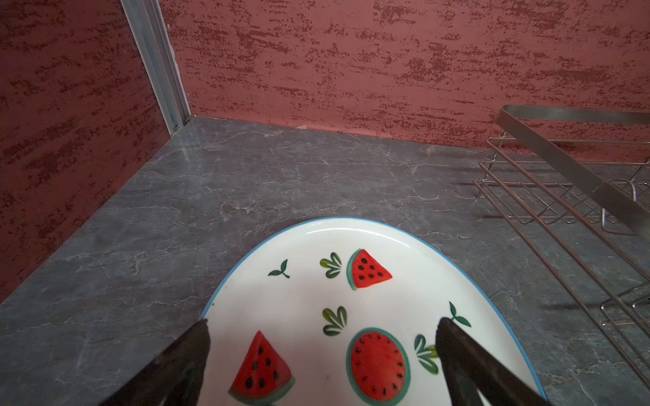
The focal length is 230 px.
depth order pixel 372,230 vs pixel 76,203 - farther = pixel 76,203
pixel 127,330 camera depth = 17 cm
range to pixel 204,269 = 21 cm
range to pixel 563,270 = 25 cm
